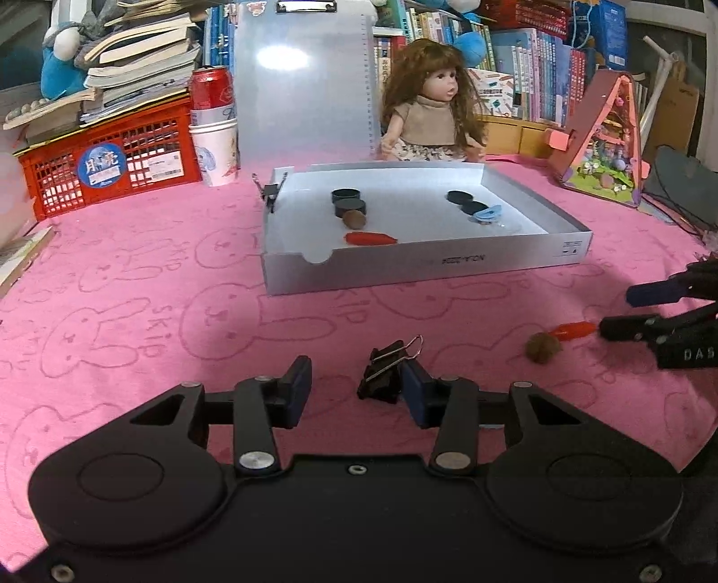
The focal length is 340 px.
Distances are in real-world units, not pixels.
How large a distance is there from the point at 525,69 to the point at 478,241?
0.593m

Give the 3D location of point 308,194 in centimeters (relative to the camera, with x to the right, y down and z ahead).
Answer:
(-5.9, -10.8, 39.9)

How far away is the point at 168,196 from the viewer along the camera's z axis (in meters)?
0.437

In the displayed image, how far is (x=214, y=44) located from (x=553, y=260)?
56.2 centimetres

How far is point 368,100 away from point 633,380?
0.510 metres

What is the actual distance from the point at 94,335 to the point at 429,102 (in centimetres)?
54.3

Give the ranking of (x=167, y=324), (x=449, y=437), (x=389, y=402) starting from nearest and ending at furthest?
(x=449, y=437) < (x=389, y=402) < (x=167, y=324)

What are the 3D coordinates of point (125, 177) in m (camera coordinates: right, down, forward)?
(-0.401, -0.181, 0.457)

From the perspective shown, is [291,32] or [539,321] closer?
[539,321]

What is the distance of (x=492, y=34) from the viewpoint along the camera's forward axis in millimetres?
572

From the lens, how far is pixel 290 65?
44.3cm

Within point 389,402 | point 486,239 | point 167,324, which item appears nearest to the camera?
point 389,402

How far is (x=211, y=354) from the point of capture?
191 millimetres

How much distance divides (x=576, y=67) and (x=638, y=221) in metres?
0.468

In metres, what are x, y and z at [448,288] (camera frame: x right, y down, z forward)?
(0.070, 0.004, 0.250)

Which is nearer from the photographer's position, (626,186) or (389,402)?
(389,402)

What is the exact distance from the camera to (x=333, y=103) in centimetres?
47.5

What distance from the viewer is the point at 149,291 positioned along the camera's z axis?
24.2 cm

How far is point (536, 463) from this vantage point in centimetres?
5.3

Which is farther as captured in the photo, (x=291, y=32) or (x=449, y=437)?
(x=291, y=32)

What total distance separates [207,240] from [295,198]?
0.122m

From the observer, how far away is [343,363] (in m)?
0.190

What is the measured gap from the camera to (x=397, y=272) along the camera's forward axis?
0.809ft
